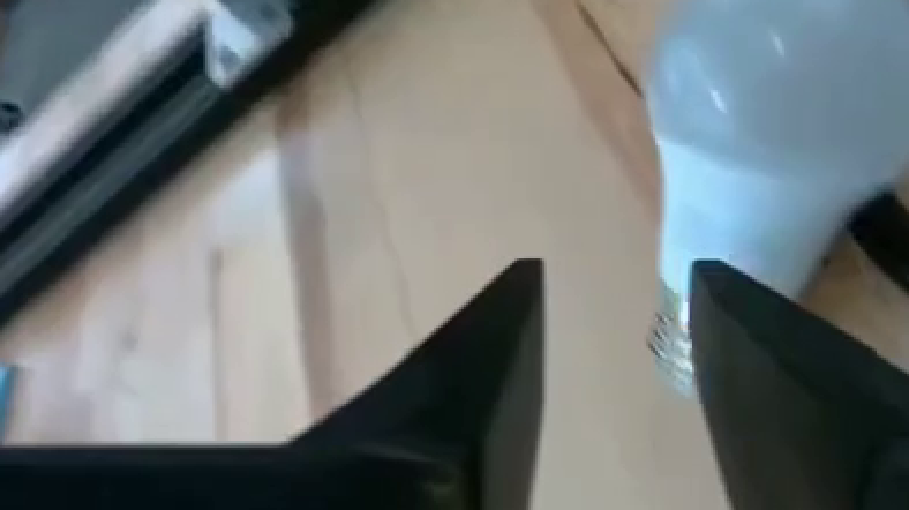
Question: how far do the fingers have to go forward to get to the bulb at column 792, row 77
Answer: 0.039 meters

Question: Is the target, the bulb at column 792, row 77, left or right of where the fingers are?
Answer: right

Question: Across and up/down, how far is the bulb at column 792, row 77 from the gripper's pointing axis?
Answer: right by 0.034 meters / up by 0.023 meters

